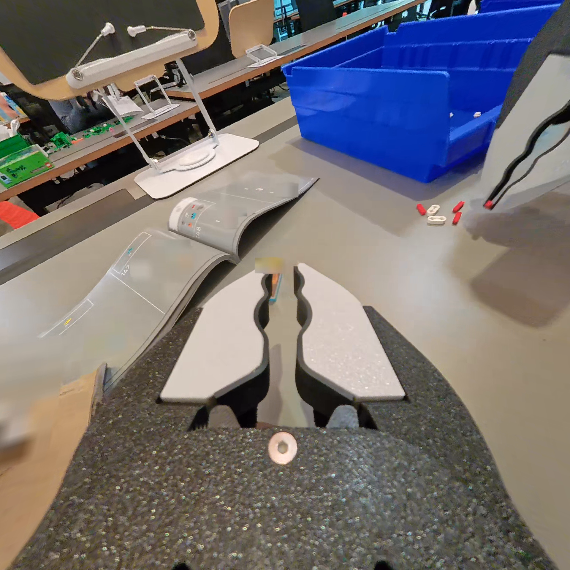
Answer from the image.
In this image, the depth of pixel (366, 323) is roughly eighty-seven millimetres.
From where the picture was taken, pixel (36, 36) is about three hundred eighteen millimetres away.
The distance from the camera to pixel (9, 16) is three hundred one millimetres.
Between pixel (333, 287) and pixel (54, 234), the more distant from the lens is pixel (54, 234).
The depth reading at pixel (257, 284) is one hundred eight millimetres.
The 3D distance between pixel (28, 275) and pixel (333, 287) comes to four hundred forty-two millimetres.
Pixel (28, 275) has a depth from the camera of three hundred thirty-three millimetres.
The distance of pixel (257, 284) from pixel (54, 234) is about four hundred eighty millimetres.
